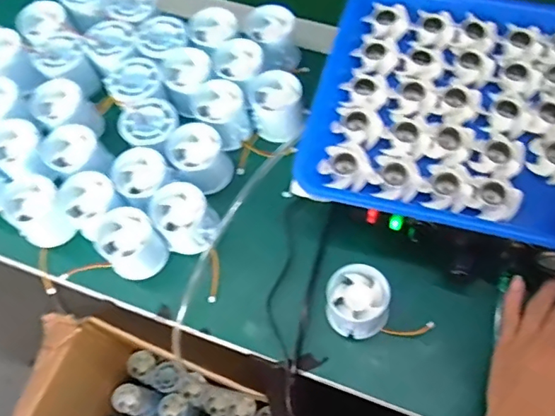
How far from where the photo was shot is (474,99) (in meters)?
0.471

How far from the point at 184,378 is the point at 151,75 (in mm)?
622

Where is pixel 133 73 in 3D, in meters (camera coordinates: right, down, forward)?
(-0.150, -0.140, 0.569)

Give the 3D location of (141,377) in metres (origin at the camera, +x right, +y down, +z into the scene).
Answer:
(-0.261, 0.327, 0.987)

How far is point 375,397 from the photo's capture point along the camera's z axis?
44.1cm

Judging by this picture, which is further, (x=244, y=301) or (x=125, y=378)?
(x=125, y=378)

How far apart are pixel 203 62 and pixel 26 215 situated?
23.8cm

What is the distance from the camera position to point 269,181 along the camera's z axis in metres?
0.545

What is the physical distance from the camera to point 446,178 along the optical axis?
0.437 metres

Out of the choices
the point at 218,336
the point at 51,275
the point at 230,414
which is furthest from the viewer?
the point at 230,414

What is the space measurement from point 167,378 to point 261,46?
0.678m

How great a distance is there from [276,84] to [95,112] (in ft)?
0.660

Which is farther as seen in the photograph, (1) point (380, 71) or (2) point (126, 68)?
(2) point (126, 68)

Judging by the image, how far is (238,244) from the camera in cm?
52.3

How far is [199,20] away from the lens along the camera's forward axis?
596 mm

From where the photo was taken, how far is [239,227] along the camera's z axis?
1.742 ft

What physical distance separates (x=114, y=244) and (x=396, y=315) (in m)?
0.268

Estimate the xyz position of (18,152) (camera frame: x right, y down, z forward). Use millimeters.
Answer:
(-262, -54, 547)

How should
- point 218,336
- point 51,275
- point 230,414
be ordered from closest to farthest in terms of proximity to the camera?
point 218,336
point 51,275
point 230,414

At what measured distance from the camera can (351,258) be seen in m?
0.493

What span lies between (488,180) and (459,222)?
0.167ft

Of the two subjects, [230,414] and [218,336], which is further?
[230,414]

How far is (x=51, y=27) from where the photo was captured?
623 millimetres
